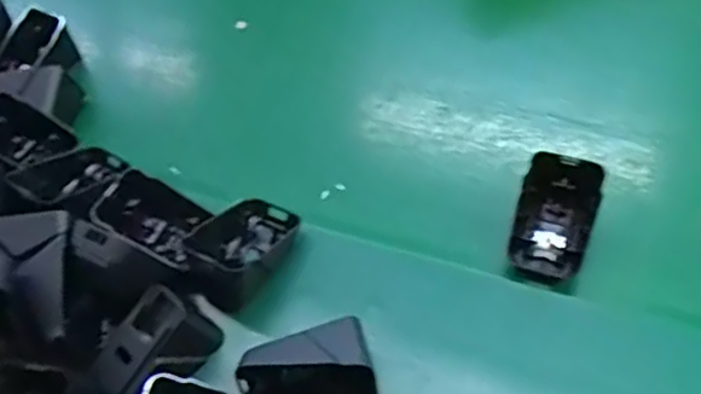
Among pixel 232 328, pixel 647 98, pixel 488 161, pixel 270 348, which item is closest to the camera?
pixel 270 348

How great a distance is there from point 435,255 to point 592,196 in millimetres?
96

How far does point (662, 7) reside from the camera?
2.714ft

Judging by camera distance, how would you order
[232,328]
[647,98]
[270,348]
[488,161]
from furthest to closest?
1. [647,98]
2. [488,161]
3. [232,328]
4. [270,348]

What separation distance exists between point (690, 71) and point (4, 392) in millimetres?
804

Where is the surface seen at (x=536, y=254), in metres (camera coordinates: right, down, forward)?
(0.107, 0.033, 0.409)

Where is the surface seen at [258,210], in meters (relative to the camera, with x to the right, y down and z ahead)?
(-0.056, 0.008, 0.432)

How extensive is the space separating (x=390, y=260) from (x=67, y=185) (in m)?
0.214

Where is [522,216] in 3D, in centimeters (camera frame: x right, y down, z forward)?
(9.9, 1.1, 41.0)

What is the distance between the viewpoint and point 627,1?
2.701 feet

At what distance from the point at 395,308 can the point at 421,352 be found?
33 mm

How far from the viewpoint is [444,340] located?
0.389 metres

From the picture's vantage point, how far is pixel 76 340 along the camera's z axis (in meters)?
0.417

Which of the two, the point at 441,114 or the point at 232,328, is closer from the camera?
the point at 232,328

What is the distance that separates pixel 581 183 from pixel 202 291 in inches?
9.06

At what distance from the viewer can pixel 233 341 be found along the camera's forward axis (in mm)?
398

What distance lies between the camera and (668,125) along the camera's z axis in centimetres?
87.8

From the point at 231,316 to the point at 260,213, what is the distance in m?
0.064

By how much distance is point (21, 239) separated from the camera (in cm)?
40.4

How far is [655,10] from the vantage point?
0.828m

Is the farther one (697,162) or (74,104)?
(697,162)

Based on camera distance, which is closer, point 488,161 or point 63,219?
point 63,219

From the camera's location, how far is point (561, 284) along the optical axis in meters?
0.410
